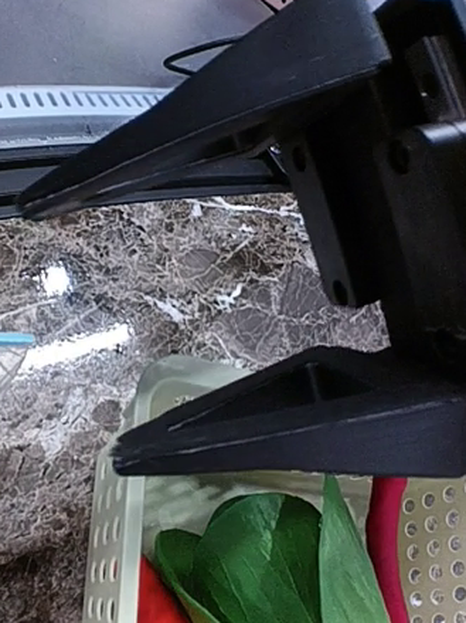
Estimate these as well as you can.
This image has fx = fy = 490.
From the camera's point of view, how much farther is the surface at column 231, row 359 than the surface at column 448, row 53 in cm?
It's 20.4 centimeters deeper.
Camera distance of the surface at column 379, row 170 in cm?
I'd estimate 10.2 centimeters.
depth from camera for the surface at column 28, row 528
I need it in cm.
18.3 centimeters from the camera.
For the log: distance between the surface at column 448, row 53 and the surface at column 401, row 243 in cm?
Roughly 4.4 centimeters.
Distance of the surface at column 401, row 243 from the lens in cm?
10.5 centimeters from the camera.
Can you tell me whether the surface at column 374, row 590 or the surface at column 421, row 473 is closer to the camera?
Closer: the surface at column 421, row 473
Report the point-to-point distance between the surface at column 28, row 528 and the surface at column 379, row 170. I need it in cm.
About 19.2 centimeters.
